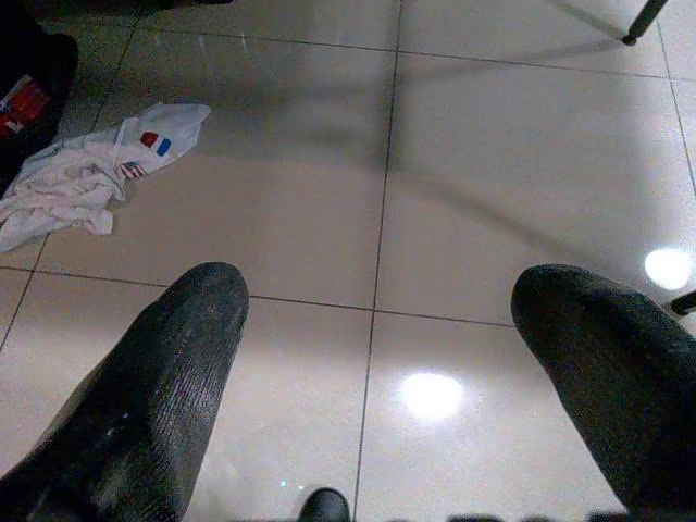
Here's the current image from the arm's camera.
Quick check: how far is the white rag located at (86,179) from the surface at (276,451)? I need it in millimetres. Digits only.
538
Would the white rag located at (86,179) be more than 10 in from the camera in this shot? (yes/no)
Yes
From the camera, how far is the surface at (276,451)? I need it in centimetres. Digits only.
61.4
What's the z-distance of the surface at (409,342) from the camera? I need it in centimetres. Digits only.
67.3
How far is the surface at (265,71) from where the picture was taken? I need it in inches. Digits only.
34.9
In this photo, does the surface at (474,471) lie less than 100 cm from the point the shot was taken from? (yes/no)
Yes
